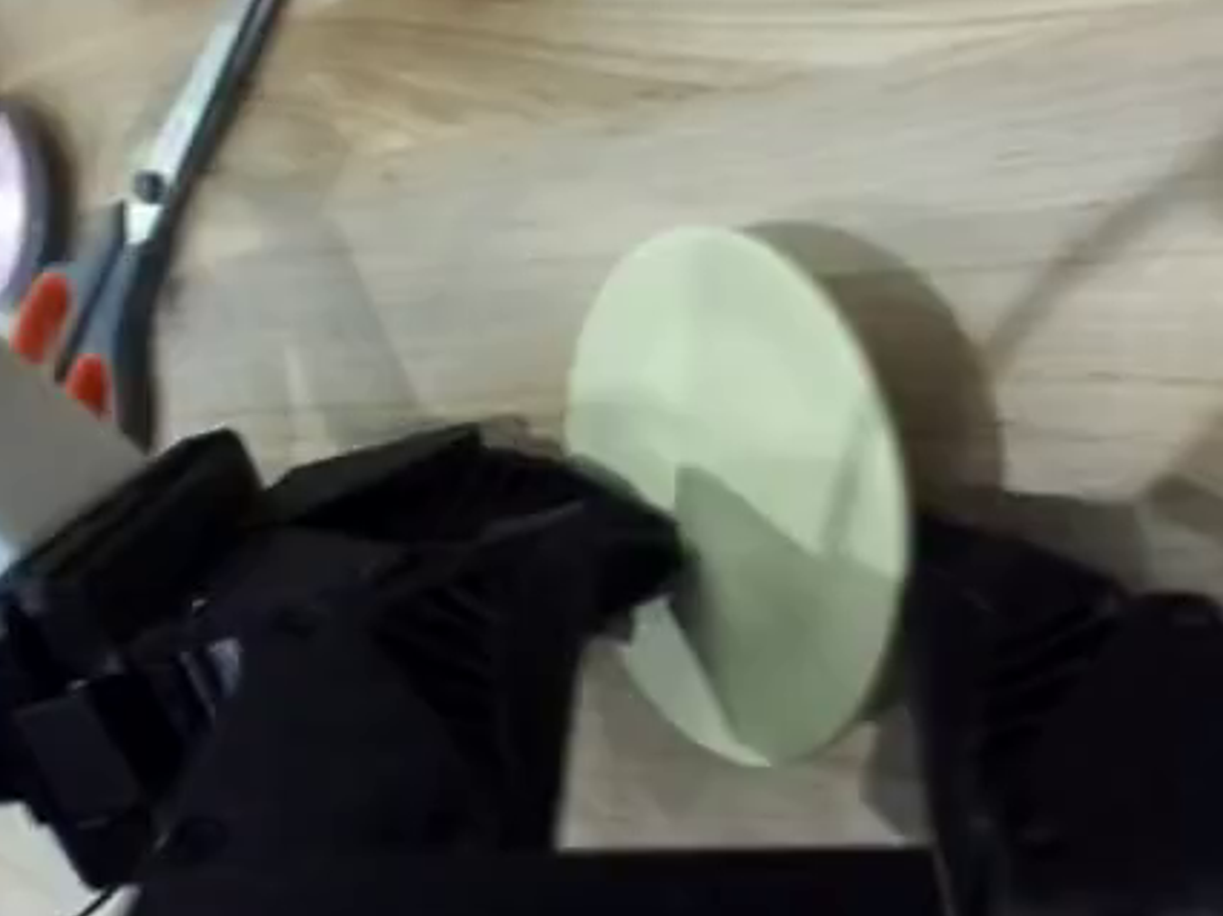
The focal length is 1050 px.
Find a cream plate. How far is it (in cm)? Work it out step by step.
Location: (750, 495)
Edge pixels: (673, 230), (816, 751)
Apparent size = √((816 - 673)² + (751 - 230)²) = 540 px
Actual size ≈ 11.5 cm
Depth = focal length · actual size / apparent size = 1050 · 11.5 / 540 = 22.4 cm
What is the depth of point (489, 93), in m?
0.279
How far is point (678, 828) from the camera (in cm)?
26.5
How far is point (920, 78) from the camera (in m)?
0.218
